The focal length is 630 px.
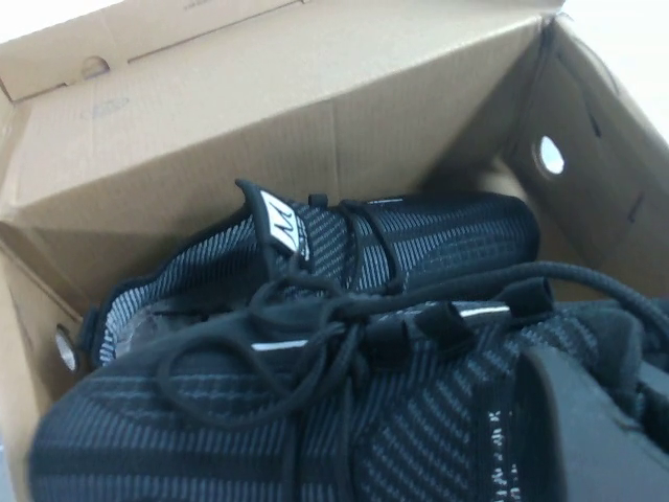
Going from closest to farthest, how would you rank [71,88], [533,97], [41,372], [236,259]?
1. [41,372]
2. [236,259]
3. [533,97]
4. [71,88]

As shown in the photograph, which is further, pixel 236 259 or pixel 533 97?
pixel 533 97

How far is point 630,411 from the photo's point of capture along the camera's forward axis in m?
0.086

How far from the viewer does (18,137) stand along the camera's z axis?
1.239ft

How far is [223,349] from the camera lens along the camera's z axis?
0.585 feet

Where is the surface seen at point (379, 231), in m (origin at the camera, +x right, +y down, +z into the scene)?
(0.027, -0.019, 0.351)

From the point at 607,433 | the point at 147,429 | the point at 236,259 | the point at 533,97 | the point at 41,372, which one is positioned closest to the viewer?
the point at 607,433

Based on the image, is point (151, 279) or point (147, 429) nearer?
point (147, 429)

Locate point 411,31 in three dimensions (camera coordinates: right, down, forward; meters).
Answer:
(0.047, -0.138, 0.376)

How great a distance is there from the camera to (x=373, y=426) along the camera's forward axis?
0.490ft

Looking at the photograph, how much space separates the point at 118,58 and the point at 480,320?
0.422 metres

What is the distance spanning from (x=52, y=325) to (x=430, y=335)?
25.0cm

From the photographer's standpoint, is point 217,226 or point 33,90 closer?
point 217,226

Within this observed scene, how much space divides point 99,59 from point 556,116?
33.3 cm

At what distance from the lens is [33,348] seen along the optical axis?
11.73 inches

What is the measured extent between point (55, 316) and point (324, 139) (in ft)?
0.583

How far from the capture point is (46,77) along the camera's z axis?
48.0 cm

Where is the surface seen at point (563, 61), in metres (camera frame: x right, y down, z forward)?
(0.128, -0.112, 0.351)

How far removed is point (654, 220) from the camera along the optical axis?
32.8cm

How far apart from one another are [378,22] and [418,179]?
10.3cm

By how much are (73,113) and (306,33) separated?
0.158 m

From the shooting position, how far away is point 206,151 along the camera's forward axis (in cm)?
32.2

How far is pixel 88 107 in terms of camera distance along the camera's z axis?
1.326 feet
